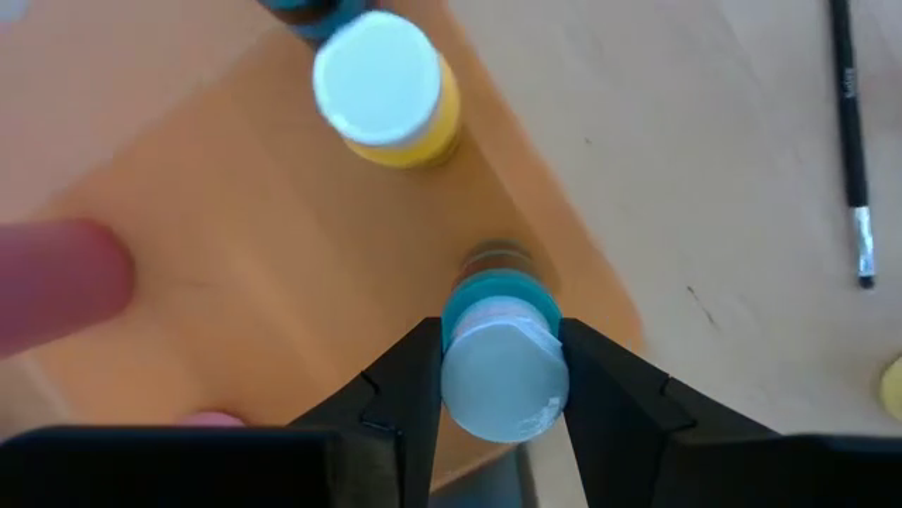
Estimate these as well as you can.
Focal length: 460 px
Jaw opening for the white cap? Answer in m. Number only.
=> 0.026
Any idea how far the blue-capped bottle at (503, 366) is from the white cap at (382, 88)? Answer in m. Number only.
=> 0.062
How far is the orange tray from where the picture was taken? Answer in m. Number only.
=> 0.200
